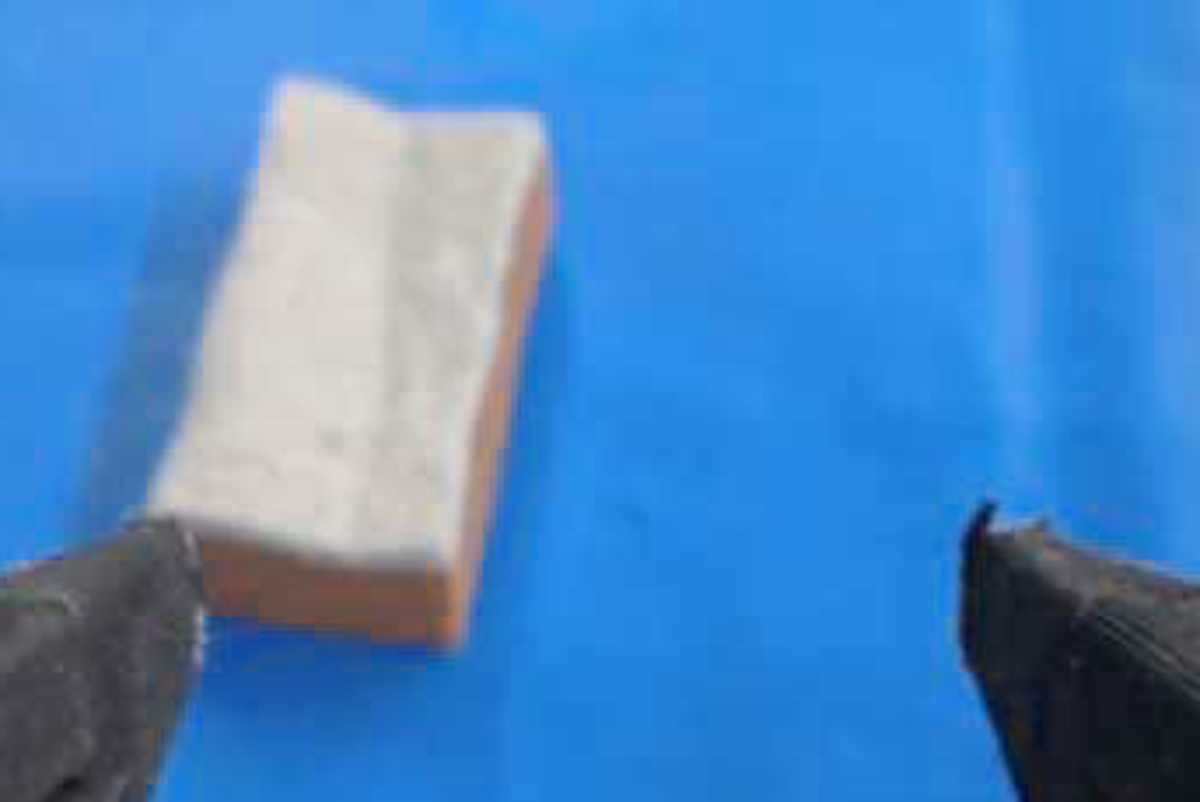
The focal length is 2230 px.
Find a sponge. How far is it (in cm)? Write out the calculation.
Location: (351, 365)
Endpoints: (202, 328), (513, 392)
Size in pixels = sqrt((513 - 202)^2 + (392 - 328)^2) = 318 px
True size: about 5.7 cm
Distance = focal length * true size / size in pixels = 2230 * 5.7 / 318 = 40.0 cm
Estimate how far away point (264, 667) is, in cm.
38.3
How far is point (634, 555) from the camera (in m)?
0.400
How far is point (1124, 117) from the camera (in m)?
0.473
